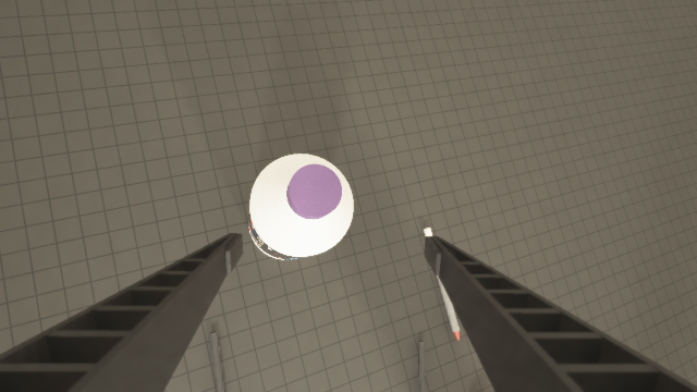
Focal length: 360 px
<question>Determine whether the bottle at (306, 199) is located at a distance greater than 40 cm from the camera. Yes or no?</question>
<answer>No</answer>
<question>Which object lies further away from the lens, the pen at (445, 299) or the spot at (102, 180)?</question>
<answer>The pen at (445, 299)</answer>
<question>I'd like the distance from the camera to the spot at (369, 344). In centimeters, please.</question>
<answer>33 cm</answer>
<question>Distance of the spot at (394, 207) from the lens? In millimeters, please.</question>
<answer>368 mm</answer>
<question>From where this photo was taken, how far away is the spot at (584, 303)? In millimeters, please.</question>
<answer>410 mm</answer>
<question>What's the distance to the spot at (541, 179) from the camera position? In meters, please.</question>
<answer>0.43 m</answer>
